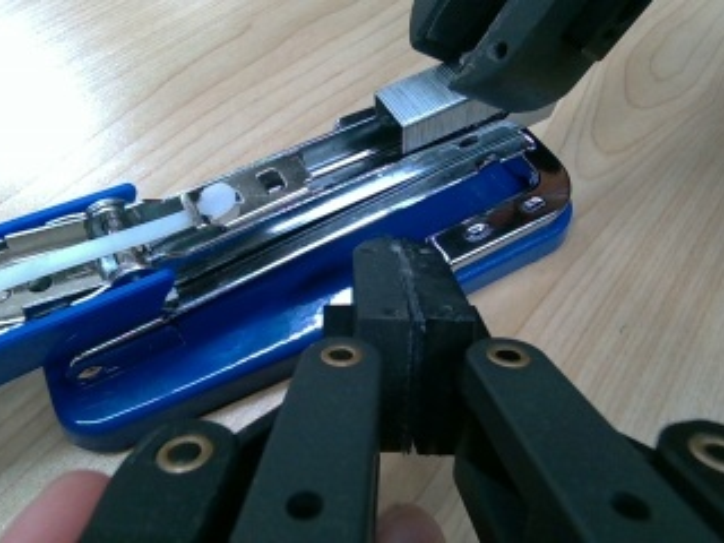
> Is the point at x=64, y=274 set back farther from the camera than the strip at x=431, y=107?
nope
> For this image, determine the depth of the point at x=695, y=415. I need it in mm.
approx. 111 mm
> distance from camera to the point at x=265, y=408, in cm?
approx. 10.3 cm
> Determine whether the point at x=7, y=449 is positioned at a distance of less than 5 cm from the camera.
nope
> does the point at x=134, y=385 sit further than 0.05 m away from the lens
yep
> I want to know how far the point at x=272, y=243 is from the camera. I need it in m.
approx. 0.102 m
